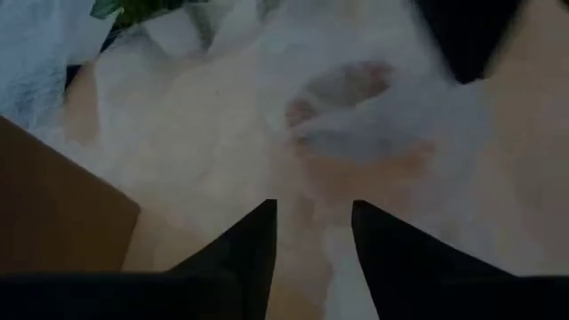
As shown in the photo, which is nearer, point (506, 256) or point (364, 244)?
point (364, 244)

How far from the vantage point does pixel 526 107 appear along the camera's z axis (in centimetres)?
24.6

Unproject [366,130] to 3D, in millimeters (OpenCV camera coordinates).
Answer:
(77, -31, 280)

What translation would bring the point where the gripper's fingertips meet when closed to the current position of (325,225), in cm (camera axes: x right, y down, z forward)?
(2.2, 3.3, 12.8)

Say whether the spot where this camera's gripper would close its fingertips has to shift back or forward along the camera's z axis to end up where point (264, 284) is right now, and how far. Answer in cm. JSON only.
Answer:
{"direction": "back", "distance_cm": 2.9}

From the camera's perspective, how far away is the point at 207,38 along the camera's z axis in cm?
43.6

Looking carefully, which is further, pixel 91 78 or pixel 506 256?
pixel 91 78

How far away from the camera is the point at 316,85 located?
33.5 centimetres

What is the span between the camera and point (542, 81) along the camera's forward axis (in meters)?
0.26

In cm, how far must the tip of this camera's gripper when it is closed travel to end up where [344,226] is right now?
13.2

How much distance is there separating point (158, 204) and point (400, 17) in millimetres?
365

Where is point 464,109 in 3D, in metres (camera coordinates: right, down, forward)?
(0.162, -0.048, 0.261)

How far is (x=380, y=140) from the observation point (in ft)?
0.88

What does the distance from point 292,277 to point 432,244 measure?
16.9 cm

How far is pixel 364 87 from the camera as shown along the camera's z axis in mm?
312

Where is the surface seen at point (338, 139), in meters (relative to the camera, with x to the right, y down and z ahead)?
(0.050, -0.023, 0.283)

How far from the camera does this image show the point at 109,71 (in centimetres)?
50.0

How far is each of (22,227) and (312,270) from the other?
0.20 meters

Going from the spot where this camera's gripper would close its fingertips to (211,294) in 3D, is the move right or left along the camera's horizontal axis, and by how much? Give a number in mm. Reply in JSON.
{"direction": "left", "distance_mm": 21}

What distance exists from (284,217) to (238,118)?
14.5 centimetres

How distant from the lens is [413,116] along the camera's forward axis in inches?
10.74

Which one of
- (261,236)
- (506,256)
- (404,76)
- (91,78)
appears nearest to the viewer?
(261,236)

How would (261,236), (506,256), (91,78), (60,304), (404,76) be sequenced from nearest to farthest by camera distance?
(60,304) → (261,236) → (506,256) → (404,76) → (91,78)

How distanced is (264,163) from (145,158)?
15.8 cm

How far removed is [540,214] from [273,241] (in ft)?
0.68

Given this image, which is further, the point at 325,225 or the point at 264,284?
the point at 325,225

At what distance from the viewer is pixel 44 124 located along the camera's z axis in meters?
0.46
